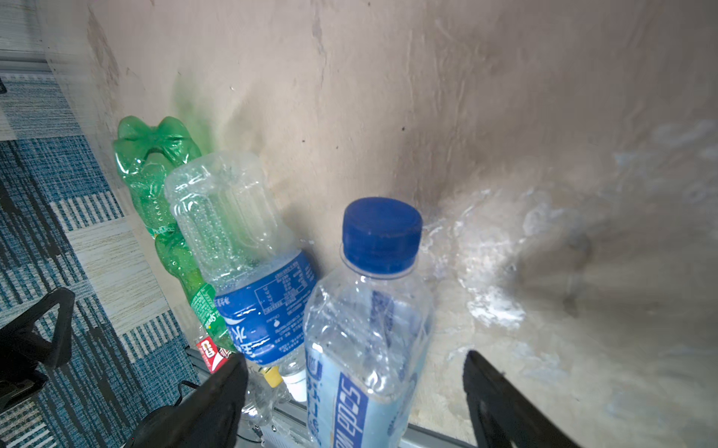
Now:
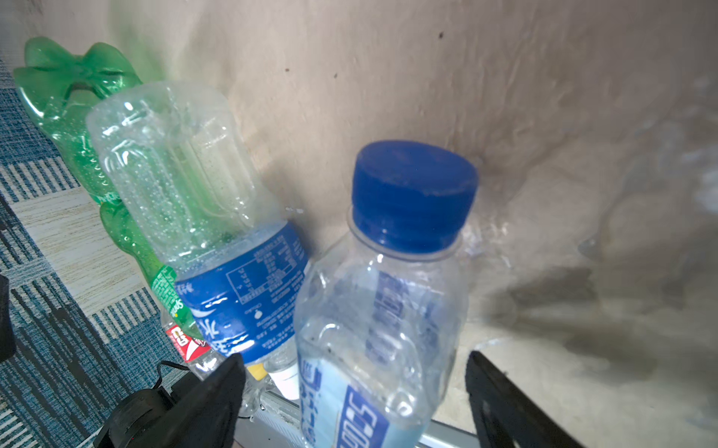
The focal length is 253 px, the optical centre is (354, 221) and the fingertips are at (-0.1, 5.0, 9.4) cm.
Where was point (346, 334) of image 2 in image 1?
[339, 333]
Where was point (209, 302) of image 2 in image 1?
[240, 312]
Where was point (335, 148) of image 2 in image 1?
[337, 196]
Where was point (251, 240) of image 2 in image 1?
[272, 265]
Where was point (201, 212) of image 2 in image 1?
[239, 244]
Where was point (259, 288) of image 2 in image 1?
[278, 302]
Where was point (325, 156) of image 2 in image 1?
[330, 201]
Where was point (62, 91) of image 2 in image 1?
[142, 154]
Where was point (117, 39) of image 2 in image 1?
[178, 110]
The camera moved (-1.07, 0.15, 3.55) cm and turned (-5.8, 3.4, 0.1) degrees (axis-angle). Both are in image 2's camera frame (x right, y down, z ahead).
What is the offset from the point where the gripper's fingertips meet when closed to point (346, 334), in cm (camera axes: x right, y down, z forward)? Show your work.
Same point in image 1: (339, 333)
Lens distortion: small
Without the rotation = (339, 333) rotated by (5.8, -3.4, -0.1) degrees = (325, 304)
Shift in y = 304 − 334 = -30 px
Pixels from centre = 304 − 221 = 83 px
Depth = (focal length × move down − pixels from centre × move ahead) / shift = (253 × 0.15 − 83 × 3.55) / (-30) = (37.95 − 294.65) / (-30) = -256.7 / (-30) = 8.6 cm
Right of the camera ≈ -0.3 cm
Down from the camera ≈ 3.6 cm
Offset = (right, down, depth) − fingertips = (-0.3, 3.6, 8.6) − (-0.1, 5.0, 9.4) = (-0.2, -1.4, -0.8) cm
Between the fingers? maybe
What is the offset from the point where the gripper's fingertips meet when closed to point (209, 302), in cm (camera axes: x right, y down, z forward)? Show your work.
Same point in image 1: (240, 312)
Lens distortion: small
Without the rotation = (240, 312) rotated by (5.8, -3.4, -0.1) degrees = (225, 286)
Shift in x = 225 − 209 = 16 px
Pixels from centre = 225 − 354 = -129 px
Depth = (focal length × move right − pixels from centre × move ahead) / shift = (253 × (-1.07) − (-129) × 3.55) / 16 = (-270.71 − (-457.95)) / 16 = 187.24 / 16 = 11.7 cm
Right of the camera ≈ -6.8 cm
Down from the camera ≈ 3.5 cm
Offset = (right, down, depth) − fingertips = (-6.8, 3.5, 11.7) − (-0.1, 5.0, 9.4) = (-6.7, -1.5, 2.3) cm
Between the fingers? no
